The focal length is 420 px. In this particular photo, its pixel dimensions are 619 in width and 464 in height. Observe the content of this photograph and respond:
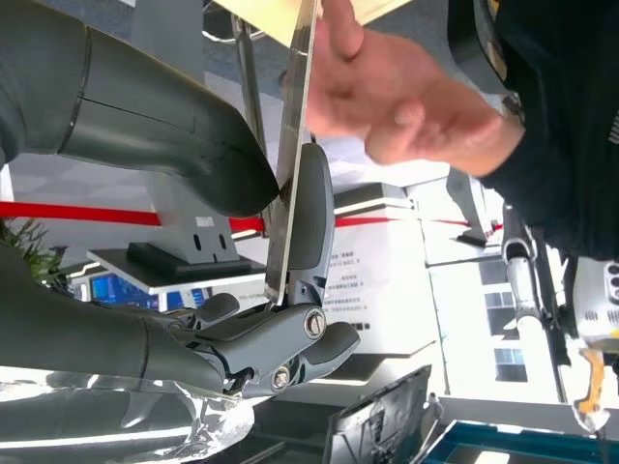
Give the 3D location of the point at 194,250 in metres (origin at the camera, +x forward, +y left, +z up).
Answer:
(1.180, 0.333, -0.054)

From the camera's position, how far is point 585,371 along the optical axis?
5.033 ft

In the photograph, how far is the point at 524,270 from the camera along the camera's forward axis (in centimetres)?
168.6

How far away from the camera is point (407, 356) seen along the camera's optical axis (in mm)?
5403

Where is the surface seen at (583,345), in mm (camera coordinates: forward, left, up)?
(1559, -967, -404)

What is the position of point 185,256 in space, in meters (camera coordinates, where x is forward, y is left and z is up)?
(1.155, 0.354, -0.070)

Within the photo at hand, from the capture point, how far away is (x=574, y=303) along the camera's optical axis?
1.536 meters

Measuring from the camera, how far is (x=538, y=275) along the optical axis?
1.676m

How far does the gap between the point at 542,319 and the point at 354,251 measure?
409.4 cm

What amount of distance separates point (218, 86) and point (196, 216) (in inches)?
53.51

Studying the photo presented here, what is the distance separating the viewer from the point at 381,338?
18.160 feet

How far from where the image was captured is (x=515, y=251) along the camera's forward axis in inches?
66.85

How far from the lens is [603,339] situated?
59.05 inches

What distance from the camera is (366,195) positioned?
5639 millimetres
